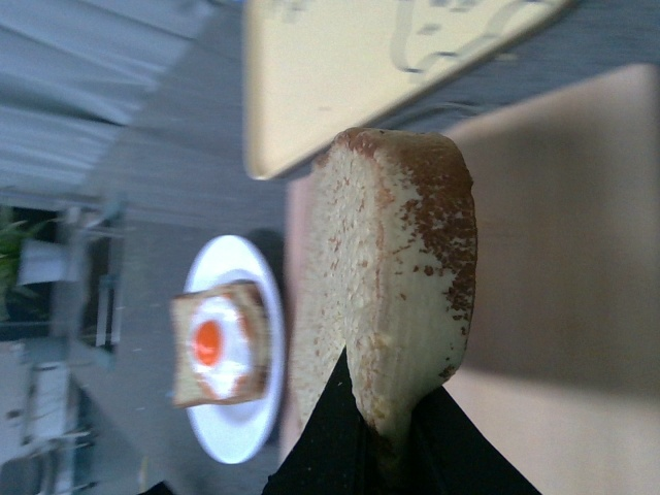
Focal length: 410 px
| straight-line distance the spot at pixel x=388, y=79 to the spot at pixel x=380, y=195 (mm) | 208 |
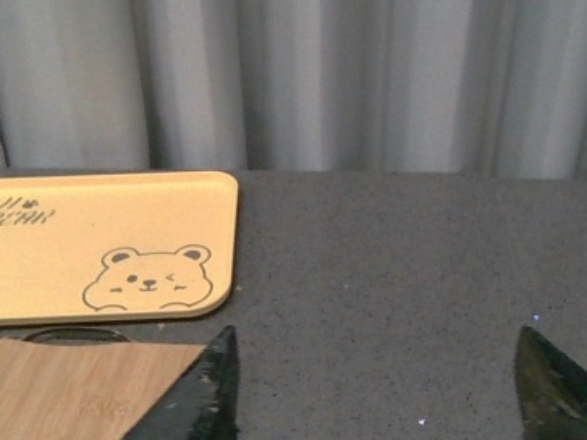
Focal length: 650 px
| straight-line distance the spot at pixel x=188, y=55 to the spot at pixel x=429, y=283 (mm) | 342 |
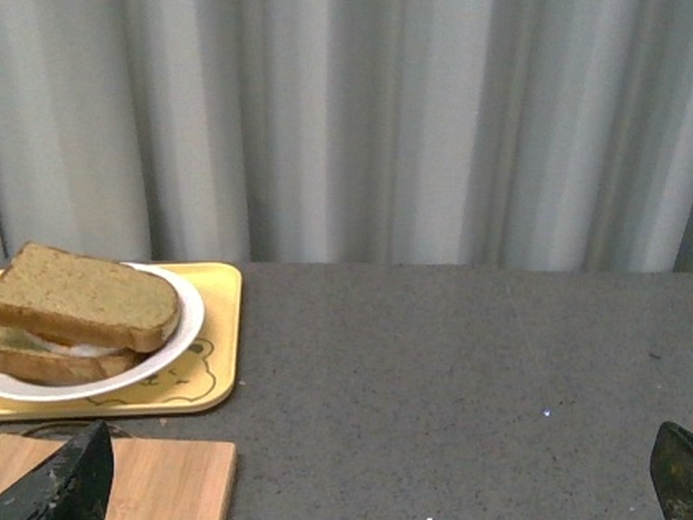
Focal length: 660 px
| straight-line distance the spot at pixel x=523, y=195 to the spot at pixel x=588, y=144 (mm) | 88 |
